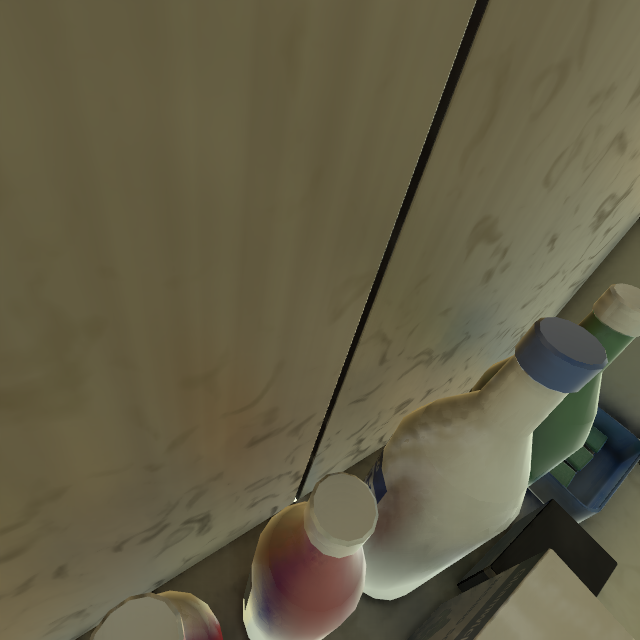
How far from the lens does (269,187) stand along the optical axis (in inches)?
4.28

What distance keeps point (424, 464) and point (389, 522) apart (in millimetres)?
58

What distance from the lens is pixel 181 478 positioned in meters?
0.194

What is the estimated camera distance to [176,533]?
239 millimetres

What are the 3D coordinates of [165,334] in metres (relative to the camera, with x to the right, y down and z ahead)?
(-0.051, 0.005, 0.123)

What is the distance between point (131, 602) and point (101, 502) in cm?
5.3

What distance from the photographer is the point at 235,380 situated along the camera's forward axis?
0.164 meters

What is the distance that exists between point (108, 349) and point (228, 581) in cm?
26.6

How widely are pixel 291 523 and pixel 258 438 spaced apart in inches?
1.92

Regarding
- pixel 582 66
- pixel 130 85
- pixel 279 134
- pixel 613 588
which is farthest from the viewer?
pixel 613 588

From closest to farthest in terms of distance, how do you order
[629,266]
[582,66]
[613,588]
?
1. [582,66]
2. [613,588]
3. [629,266]

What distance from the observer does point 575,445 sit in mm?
253

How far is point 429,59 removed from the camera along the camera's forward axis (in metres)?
0.112

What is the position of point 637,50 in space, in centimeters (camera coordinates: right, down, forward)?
(15.0, -12.8, 17.6)

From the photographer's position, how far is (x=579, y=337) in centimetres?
15.4

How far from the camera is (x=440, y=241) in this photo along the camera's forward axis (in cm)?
18.8

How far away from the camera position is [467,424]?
18.7 cm

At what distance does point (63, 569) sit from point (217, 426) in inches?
4.23

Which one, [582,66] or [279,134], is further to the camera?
[582,66]

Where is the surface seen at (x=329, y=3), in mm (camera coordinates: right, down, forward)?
(2, -73, 86)

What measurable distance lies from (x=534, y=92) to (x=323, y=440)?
0.244 meters

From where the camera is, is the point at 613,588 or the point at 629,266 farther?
the point at 629,266

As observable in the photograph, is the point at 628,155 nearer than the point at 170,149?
No
